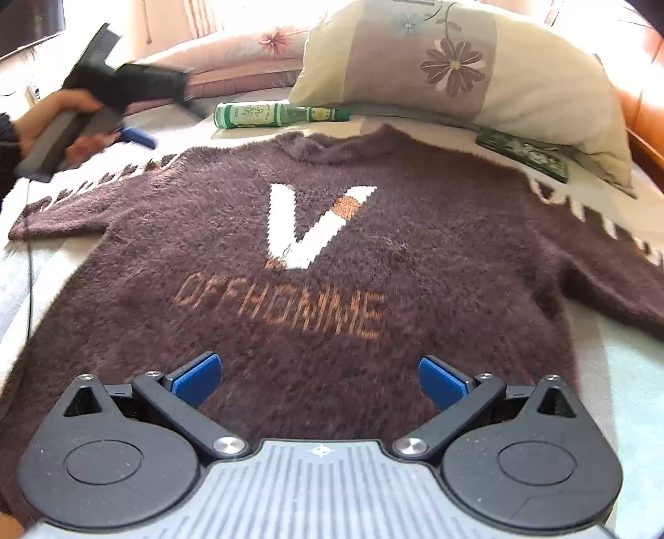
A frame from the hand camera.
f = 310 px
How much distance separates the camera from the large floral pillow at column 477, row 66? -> 0.351m.
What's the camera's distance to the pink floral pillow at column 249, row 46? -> 0.582m.
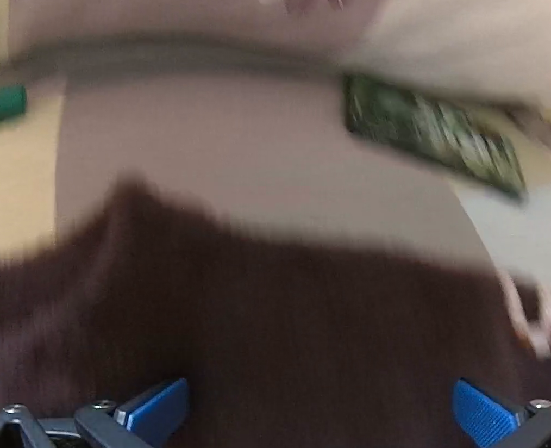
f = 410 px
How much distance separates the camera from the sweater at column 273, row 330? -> 0.143m.
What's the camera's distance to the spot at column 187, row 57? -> 0.257m.
